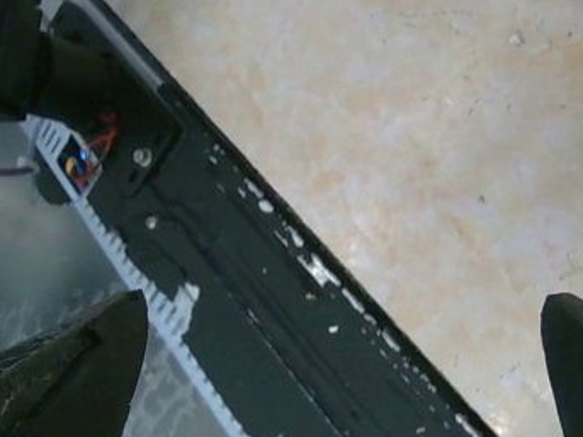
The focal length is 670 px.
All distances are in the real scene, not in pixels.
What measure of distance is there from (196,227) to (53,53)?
0.16 meters

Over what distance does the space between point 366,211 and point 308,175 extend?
0.164 feet

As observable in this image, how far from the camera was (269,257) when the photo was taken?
1.440 ft

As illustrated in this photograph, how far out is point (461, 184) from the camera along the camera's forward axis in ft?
1.20

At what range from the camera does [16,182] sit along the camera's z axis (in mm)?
620

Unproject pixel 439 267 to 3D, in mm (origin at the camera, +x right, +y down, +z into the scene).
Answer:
(83, 28, 368)

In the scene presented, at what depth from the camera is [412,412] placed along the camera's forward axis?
367 mm

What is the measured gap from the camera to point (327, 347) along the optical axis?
40.5 centimetres

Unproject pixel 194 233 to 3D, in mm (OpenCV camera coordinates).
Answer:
(-67, 10, 479)

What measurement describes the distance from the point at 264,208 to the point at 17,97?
17.9 centimetres

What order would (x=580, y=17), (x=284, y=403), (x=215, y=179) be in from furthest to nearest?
1. (x=215, y=179)
2. (x=284, y=403)
3. (x=580, y=17)

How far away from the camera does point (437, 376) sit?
366mm

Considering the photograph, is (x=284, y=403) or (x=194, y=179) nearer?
(x=284, y=403)

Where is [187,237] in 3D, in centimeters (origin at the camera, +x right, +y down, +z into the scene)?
(-7.2, 1.3, 48.2)

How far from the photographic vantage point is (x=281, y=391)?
41.8cm

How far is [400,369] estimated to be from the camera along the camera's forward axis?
374 mm

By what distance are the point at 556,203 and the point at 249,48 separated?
245 millimetres

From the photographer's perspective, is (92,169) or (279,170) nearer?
(279,170)

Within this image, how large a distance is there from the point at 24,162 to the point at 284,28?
0.29 meters

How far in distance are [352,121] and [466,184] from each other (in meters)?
0.09

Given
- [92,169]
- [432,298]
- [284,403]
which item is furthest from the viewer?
[92,169]

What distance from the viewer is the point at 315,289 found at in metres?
0.41

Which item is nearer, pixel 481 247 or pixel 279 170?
pixel 481 247
